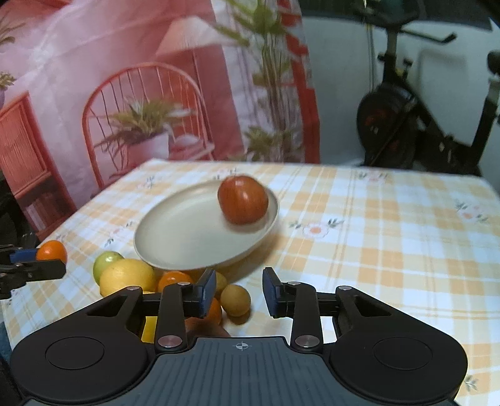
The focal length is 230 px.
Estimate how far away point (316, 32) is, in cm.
98.3
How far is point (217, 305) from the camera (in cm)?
18.5
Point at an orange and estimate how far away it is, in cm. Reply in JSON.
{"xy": [52, 250], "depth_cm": 17.3}
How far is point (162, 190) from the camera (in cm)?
46.0
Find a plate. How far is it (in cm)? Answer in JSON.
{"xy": [174, 237], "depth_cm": 31.2}
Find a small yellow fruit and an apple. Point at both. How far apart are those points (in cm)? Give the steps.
Small yellow fruit: pixel (234, 299), depth ≈ 18.7 cm
Apple: pixel (243, 200), depth ≈ 27.8 cm
Offset across the image ≈ 9.0 cm
Depth offset = 27.8 − 18.7 = 9.1 cm
Straight-line distance = √(offset across the image² + depth offset²) = √(9.0² + 9.1²) = 12.8 cm
